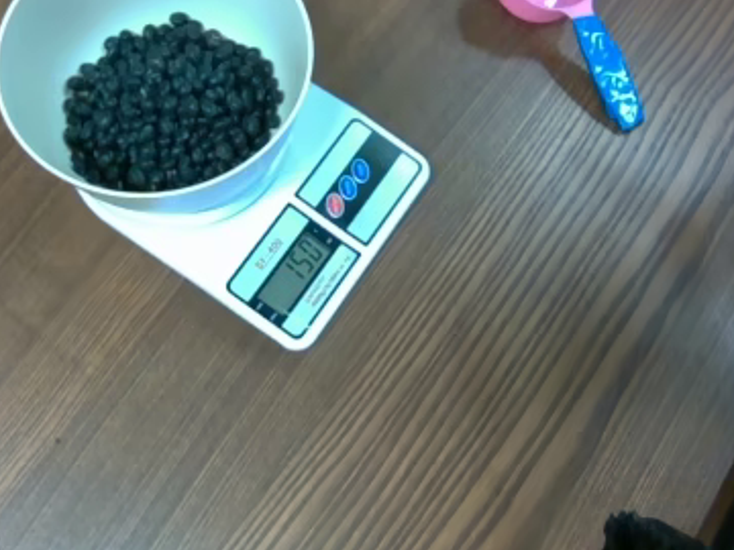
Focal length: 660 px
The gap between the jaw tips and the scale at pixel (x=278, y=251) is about 0.32 metres.
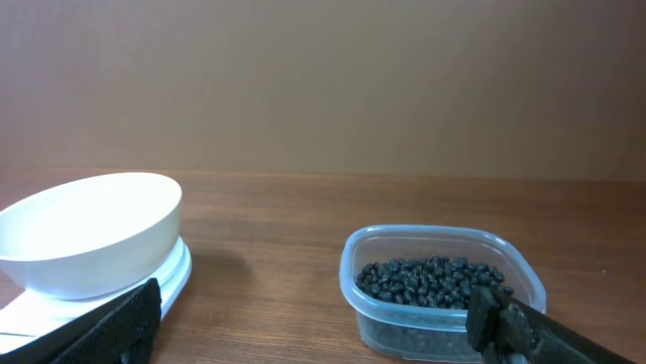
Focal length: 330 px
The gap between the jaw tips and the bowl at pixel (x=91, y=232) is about 0.39 metres.
